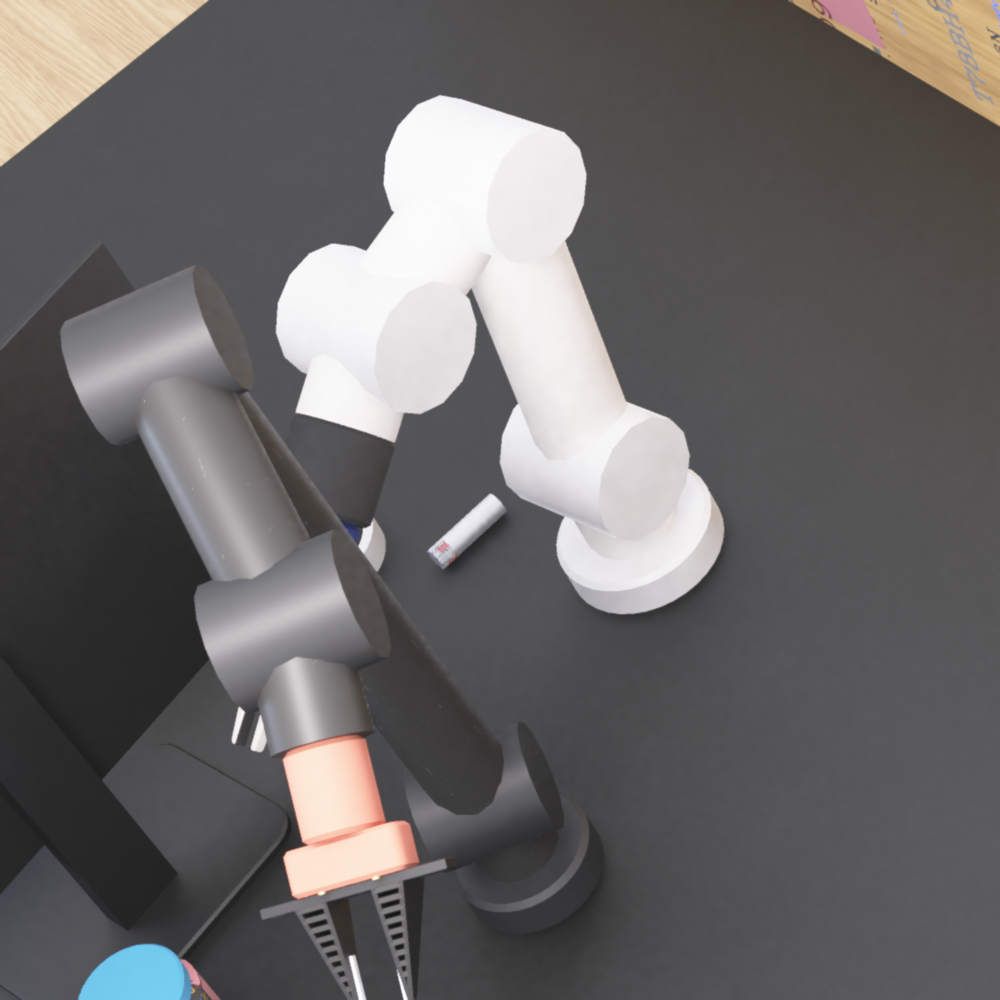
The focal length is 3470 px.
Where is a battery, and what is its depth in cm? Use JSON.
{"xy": [467, 531], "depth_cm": 260.2}
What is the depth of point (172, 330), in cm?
192.4
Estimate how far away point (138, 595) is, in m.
2.43
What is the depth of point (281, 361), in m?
2.84
